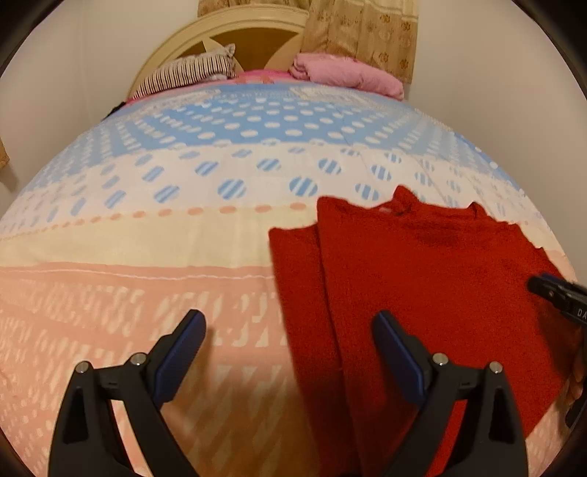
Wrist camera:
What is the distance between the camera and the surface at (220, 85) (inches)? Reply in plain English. From the lens, the surface at (220, 85) is about 30.0 inches away.
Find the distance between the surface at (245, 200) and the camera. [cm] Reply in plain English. Along the camera's viewing axis, the surface at (245, 200) is 20.9 centimetres out.
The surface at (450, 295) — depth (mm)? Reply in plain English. Relative to the camera, the surface at (450, 295) sits at a depth of 140 millimetres.
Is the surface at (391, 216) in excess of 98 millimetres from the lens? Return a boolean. true
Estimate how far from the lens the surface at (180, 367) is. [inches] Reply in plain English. The surface at (180, 367) appears at a camera distance of 3.1 inches.
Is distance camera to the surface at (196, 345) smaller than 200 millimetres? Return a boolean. true
